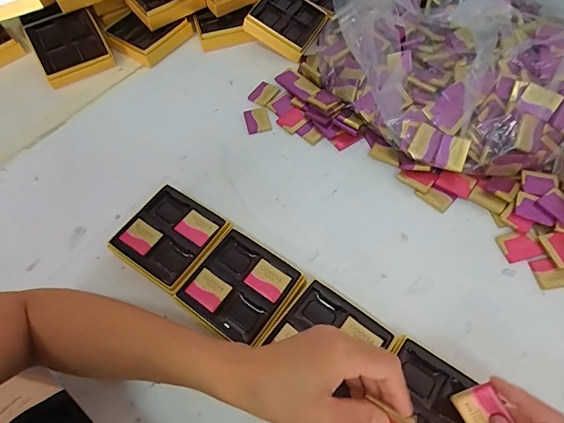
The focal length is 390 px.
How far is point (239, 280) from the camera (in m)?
0.39
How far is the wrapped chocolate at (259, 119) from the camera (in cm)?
53.8
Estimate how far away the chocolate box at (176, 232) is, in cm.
43.5
